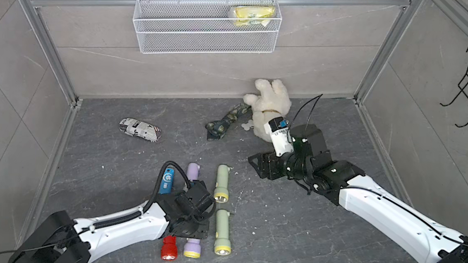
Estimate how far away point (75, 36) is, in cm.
105.2
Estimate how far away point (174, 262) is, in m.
0.831
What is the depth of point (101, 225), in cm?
49.5
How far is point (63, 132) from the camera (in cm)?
119.1
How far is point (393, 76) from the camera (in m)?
1.072
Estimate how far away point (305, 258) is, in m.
0.841
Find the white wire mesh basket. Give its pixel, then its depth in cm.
(228, 26), 91.3 cm
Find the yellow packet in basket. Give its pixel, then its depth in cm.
(247, 15), 86.3 cm
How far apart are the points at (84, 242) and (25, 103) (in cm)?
68.2
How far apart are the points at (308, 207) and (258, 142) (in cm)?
27.5
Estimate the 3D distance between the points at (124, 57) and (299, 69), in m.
0.666
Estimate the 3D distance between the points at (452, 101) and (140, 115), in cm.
98.9
